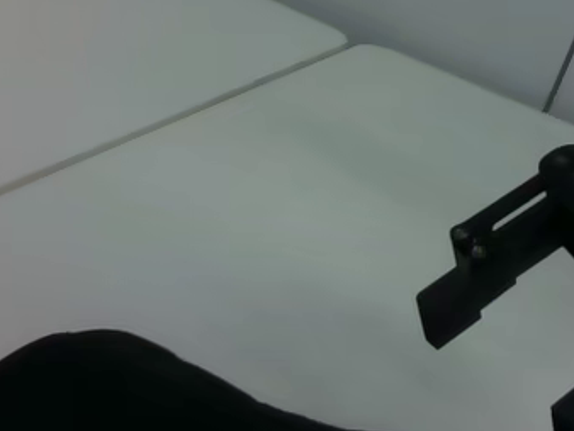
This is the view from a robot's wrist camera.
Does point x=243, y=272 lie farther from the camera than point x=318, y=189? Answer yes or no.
no

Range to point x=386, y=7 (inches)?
34.4 inches

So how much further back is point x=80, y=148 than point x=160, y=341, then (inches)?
5.1 inches

